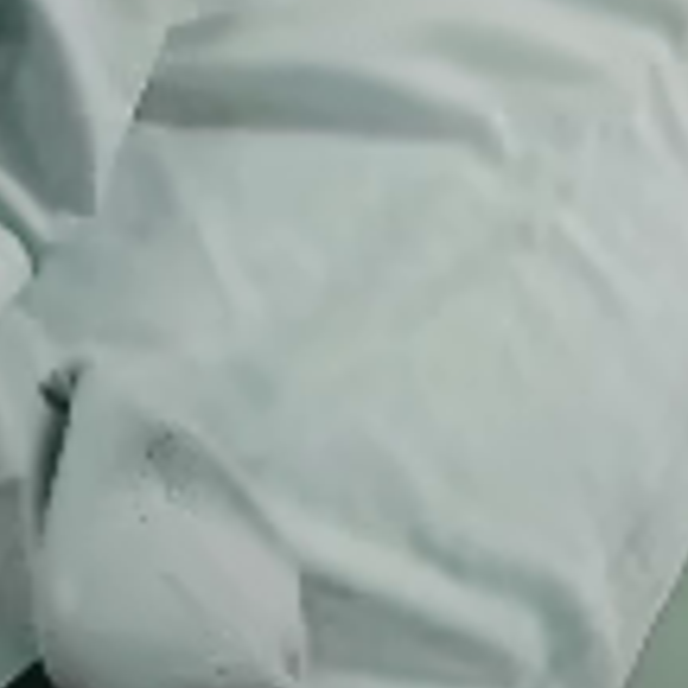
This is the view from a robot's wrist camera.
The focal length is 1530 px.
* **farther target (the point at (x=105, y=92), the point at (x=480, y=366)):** the point at (x=480, y=366)
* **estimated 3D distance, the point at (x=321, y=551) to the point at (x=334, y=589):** 1.1 centimeters
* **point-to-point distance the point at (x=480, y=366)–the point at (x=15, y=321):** 15.8 centimeters
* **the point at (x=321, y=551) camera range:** 40.4 centimeters
